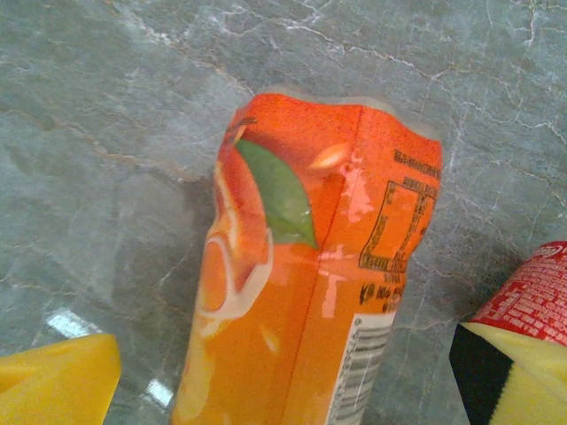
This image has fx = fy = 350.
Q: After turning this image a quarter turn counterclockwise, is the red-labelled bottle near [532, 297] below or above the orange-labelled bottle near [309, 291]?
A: Above
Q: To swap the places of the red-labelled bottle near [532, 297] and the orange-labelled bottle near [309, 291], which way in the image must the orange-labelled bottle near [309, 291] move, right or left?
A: Right
